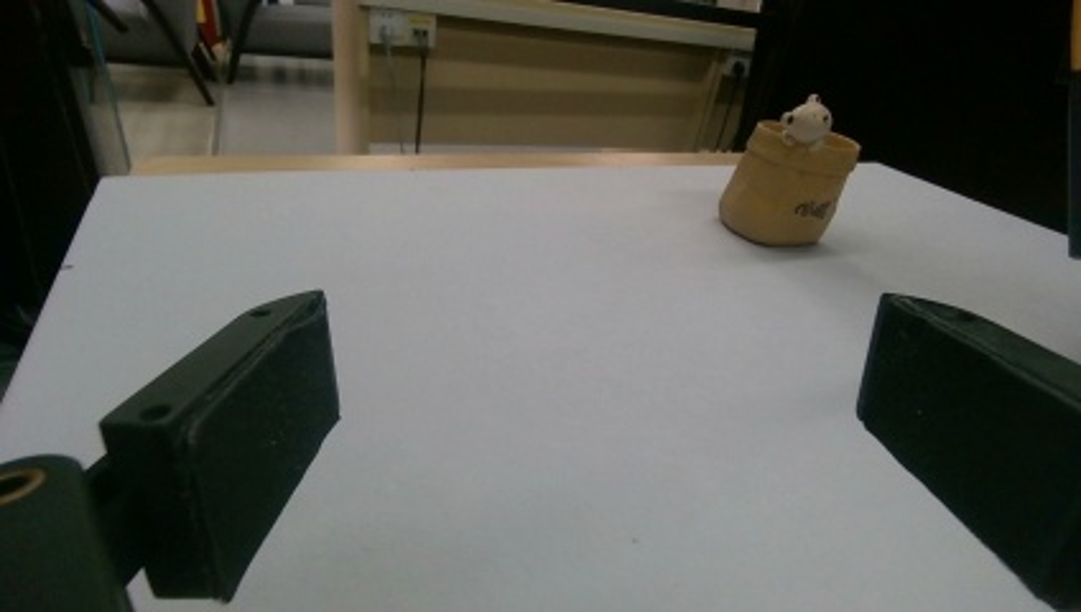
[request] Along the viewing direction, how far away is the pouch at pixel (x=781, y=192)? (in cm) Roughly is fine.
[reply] About 40 cm
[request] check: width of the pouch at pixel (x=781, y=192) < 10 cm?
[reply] Yes
